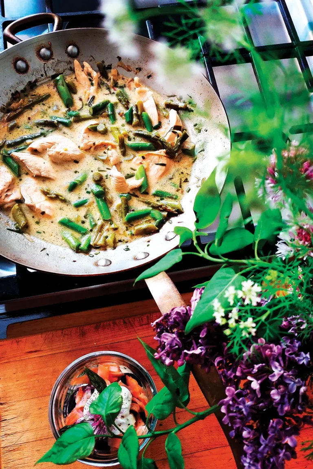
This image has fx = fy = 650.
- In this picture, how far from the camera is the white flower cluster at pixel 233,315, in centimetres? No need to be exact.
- 52cm
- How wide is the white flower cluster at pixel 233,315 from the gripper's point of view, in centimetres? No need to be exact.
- 4cm
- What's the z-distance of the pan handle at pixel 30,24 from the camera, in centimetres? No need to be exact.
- 89cm
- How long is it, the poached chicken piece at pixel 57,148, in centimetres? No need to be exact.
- 7cm
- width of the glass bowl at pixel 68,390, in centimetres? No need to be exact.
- 12cm
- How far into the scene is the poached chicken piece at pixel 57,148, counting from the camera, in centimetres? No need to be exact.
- 88cm
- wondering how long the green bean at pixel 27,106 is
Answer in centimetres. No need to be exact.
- 7cm
